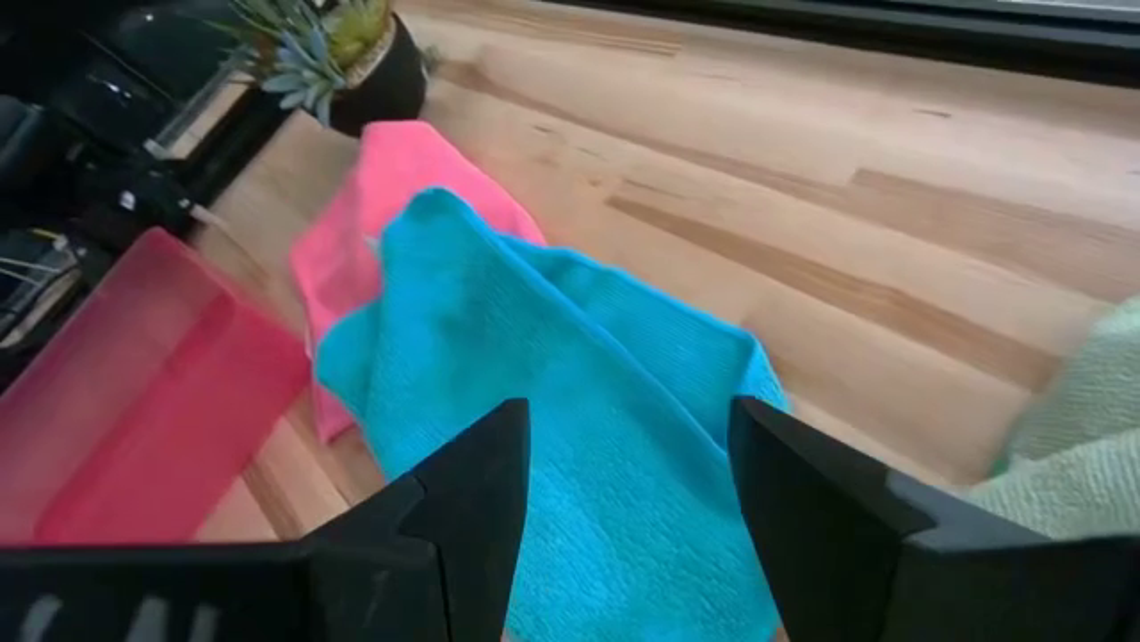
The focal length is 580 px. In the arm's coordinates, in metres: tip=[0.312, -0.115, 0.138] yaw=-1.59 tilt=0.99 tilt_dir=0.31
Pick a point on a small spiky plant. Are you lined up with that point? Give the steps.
Small spiky plant: pixel (330, 45)
Going straight down, the gripper lands at: (777, 553)
Error right in the image ≈ -0.235 m
Error up in the image ≈ 0.344 m
Image right, in the arm's axes = (cos(yaw), sin(yaw)) = (cos(-1.59), sin(-1.59)) = (-0.019, -1.000)
Image up, in the arm's axes = (-sin(yaw), cos(yaw)) = (1.000, -0.019)
Move = error right × image right + error up × image up = -0.235 × (-0.019, -1.000) + 0.344 × (1.000, -0.019) = (0.348, 0.228) m
New position = tip + move = (0.312, -0.115) + (0.348, 0.228) = (0.660, 0.113) m
Length of the move = √(0.348² + 0.228²) = 0.416 m
Lined up (within 0.02 m)? 0.416 ≥ 0.02, so no
